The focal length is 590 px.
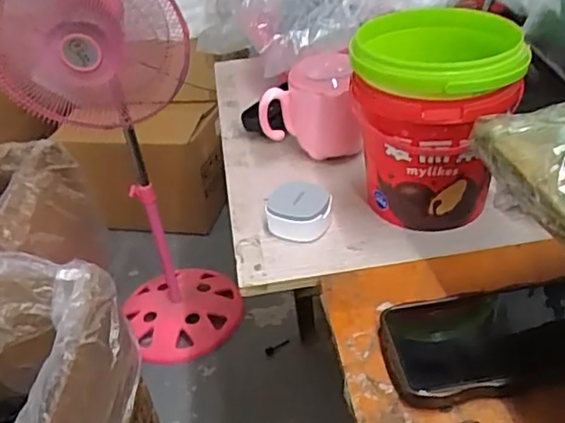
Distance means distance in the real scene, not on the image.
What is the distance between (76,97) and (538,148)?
90.8 cm

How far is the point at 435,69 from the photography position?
1.335ft

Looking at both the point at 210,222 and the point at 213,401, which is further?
the point at 210,222

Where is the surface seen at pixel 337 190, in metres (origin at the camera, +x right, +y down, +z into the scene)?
(0.053, -0.021, 0.564)

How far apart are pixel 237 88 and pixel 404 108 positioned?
14.79 inches

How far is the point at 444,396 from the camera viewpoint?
0.357 metres

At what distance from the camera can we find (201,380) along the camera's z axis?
4.385 ft

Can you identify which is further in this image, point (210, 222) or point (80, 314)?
point (210, 222)

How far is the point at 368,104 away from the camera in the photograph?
0.453m

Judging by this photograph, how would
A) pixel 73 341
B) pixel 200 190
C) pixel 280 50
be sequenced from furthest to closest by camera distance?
pixel 200 190 → pixel 73 341 → pixel 280 50

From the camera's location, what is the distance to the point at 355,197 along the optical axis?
0.551m

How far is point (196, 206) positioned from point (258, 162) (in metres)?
1.071

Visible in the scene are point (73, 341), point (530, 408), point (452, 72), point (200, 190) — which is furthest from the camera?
point (200, 190)

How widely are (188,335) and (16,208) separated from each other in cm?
48.0

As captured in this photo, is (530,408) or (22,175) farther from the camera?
(22,175)

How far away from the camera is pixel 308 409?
1.176 metres

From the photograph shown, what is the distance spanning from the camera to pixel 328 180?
0.585 m

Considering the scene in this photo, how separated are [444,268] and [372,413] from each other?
0.146m

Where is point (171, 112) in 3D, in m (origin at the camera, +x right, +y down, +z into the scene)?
(-0.307, -0.274, 1.640)

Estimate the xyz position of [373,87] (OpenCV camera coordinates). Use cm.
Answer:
(6.9, -9.4, 44.3)

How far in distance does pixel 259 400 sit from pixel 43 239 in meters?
0.556

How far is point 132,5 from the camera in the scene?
0.994 meters

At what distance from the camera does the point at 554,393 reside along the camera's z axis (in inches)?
14.14
